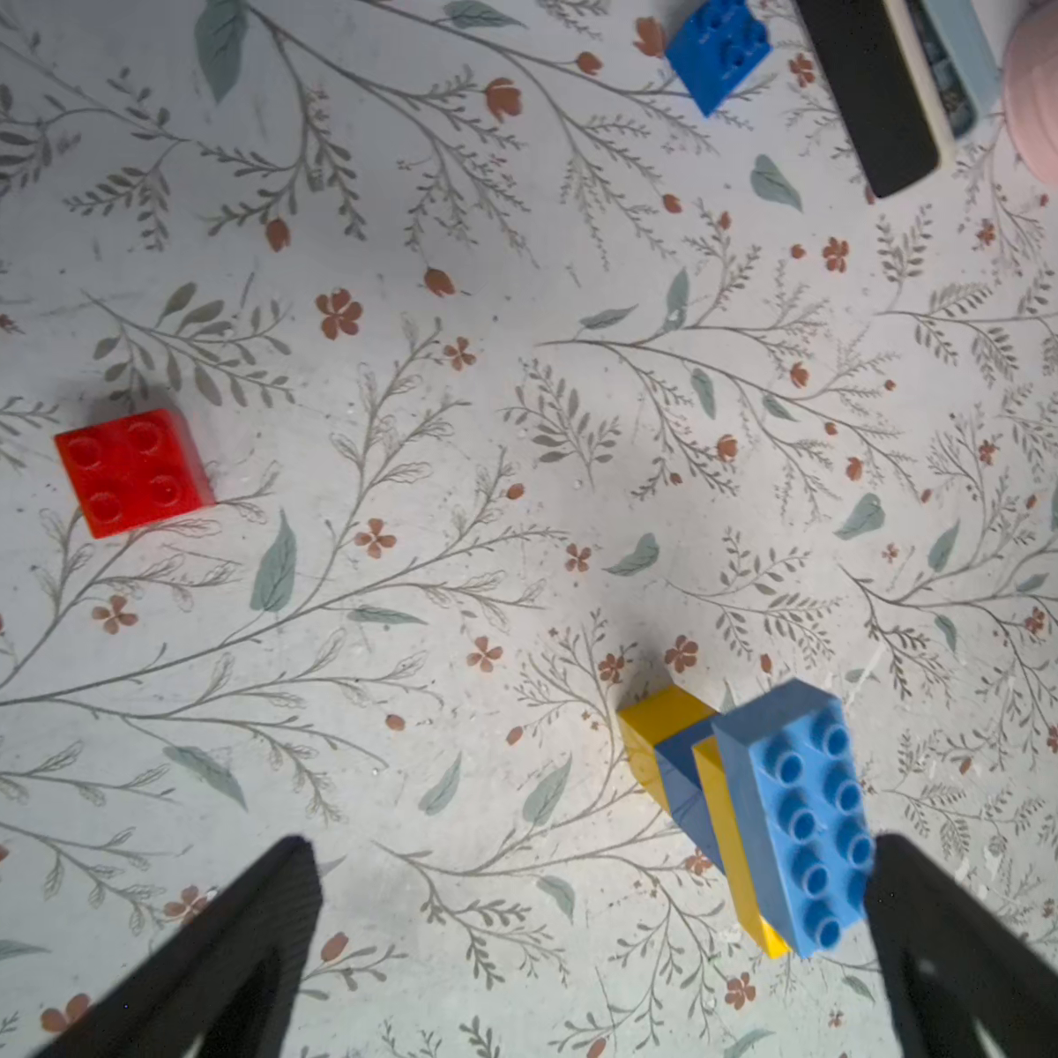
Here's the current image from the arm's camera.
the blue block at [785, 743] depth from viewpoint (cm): 16.1
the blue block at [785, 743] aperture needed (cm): 3.5
